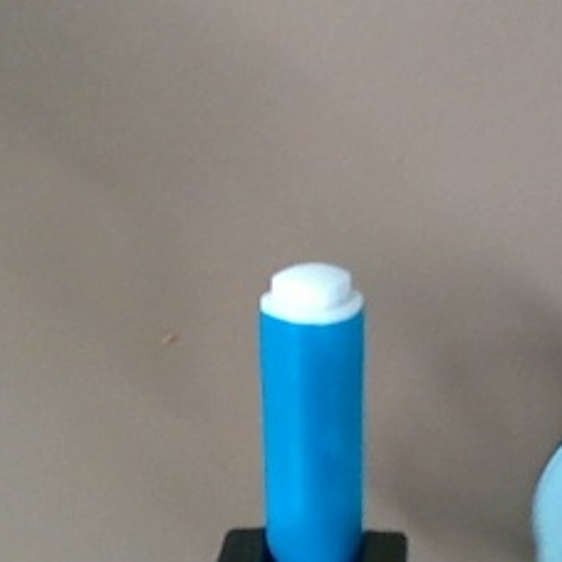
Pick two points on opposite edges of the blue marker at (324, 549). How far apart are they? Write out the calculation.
Actual size: about 1.3 cm
Edge pixels: (271, 549), (357, 549)
Size in the image = 357 - 271 = 86 px
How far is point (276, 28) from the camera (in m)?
0.293
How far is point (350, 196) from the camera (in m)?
0.304
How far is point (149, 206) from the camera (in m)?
0.314
